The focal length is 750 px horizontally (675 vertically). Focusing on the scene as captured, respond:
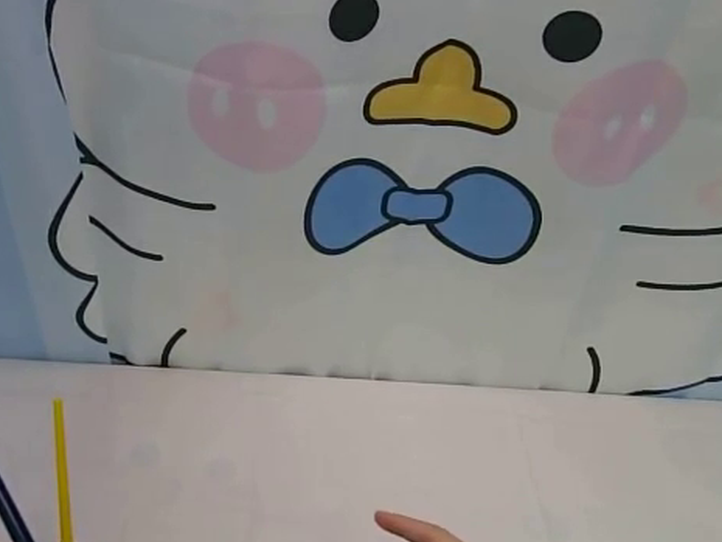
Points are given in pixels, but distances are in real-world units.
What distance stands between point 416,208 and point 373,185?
0.049 meters

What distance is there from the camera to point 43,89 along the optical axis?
567 millimetres

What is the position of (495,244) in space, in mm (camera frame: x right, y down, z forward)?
(120, -27, 698)

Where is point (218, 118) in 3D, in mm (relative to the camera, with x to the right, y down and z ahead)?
(-114, -134, 593)

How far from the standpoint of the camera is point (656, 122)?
0.646 m

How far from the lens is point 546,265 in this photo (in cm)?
72.5

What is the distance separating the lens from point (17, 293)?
0.677 meters

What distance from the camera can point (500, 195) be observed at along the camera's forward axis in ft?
2.231

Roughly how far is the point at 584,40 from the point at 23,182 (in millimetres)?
455

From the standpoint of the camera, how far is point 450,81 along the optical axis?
0.624 meters

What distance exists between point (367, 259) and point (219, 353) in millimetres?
195

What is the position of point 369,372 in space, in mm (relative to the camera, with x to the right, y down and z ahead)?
(7, 118, 797)

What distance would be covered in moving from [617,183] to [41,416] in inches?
23.03

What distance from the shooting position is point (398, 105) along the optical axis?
2.059 feet

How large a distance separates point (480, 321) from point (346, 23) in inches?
13.80

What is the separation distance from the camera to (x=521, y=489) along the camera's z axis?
2.321ft

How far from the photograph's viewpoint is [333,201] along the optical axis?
0.665 metres
